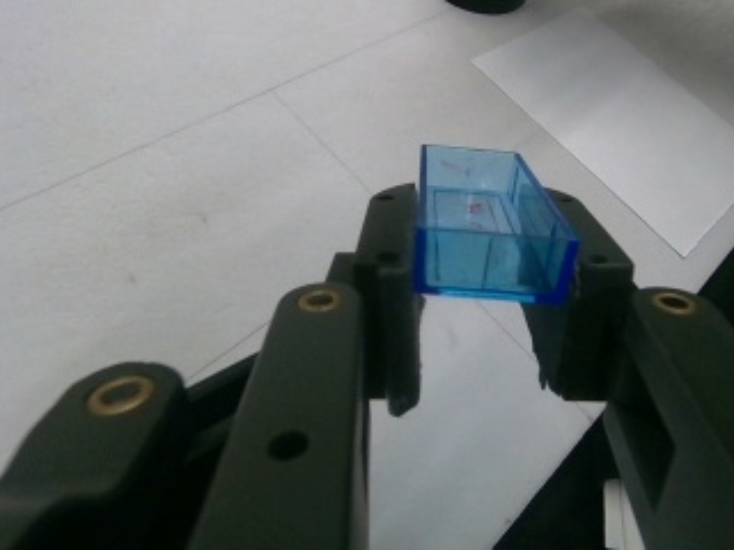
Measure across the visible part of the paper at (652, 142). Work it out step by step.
Physical size ≈ 14.6 cm
Opposite edges: (532, 33), (726, 208)
Size in pixels = sqrt((726 - 532)^2 + (208 - 33)^2) = 261 px
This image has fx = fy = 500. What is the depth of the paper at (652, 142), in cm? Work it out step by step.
Depth = focal length * physical size / size in pixels = 500 * 14.6 / 261 = 28.0 cm
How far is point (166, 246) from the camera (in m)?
0.183
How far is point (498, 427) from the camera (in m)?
0.181
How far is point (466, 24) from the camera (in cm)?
28.0
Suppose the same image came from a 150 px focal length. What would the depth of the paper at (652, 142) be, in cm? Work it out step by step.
Depth = focal length * physical size / size in pixels = 150 * 14.6 / 261 = 8.4 cm
